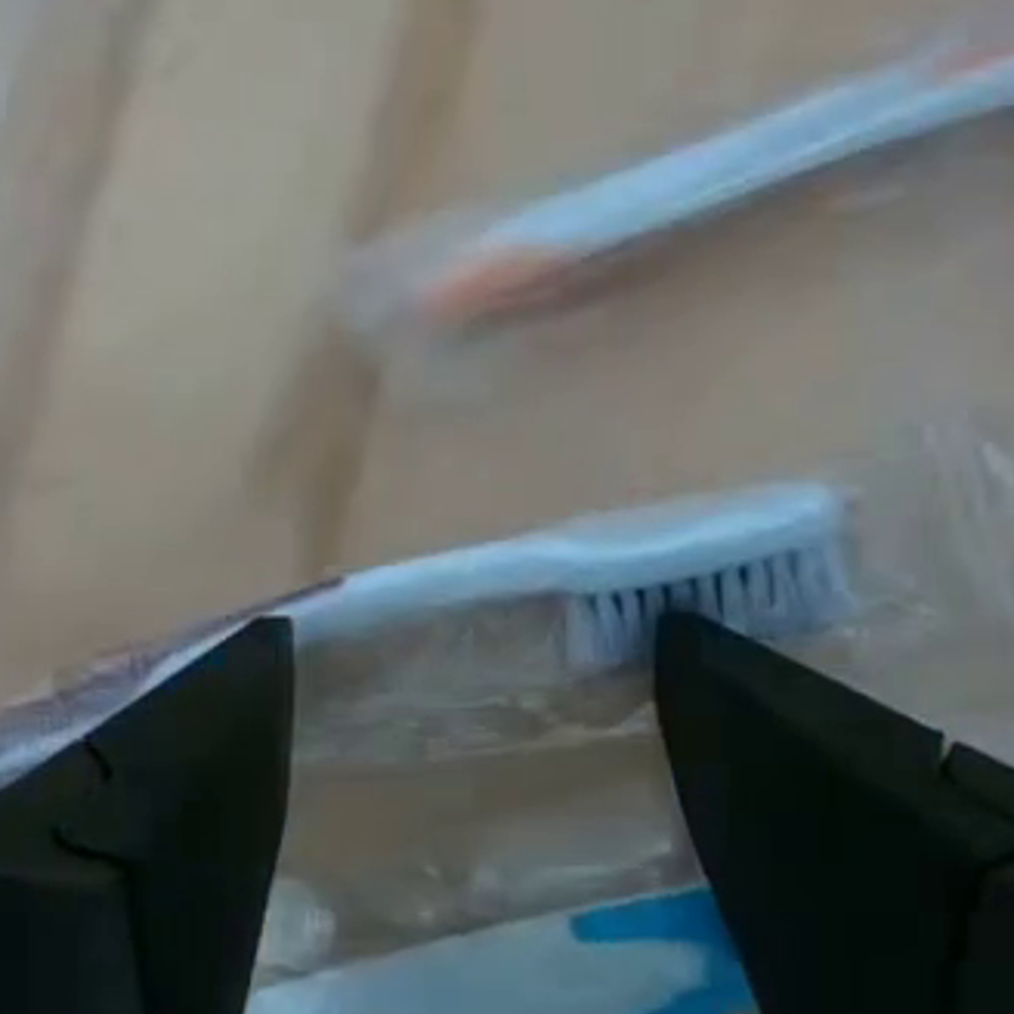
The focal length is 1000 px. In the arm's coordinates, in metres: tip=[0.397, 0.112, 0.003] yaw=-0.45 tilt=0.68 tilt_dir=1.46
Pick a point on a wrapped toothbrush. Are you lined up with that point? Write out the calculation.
Wrapped toothbrush: at (626, 592)
Going straight down, the gripper lands at: (474, 654)
Offset right in the image ~ 0.017 m
Offset up in the image ~ 0.005 m
Image right, in the arm's axes = (cos(yaw), sin(yaw)) = (cos(-0.45), sin(-0.45)) = (0.900, -0.435)
Image up, in the arm's axes = (-sin(yaw), cos(yaw)) = (0.435, 0.900)
Move = offset right * image right + offset up * image up = 0.017 * (0.900, -0.435) + 0.005 * (0.435, 0.900) = (0.017, -0.003) m
New position = tip + move = (0.397, 0.112) + (0.017, -0.003) = (0.414, 0.109) m
Length of the move = sqrt(0.017**2 + (-0.003)**2) = 0.017 m
Lined up (within 0.02 m)? 0.017 < 0.02, so yes
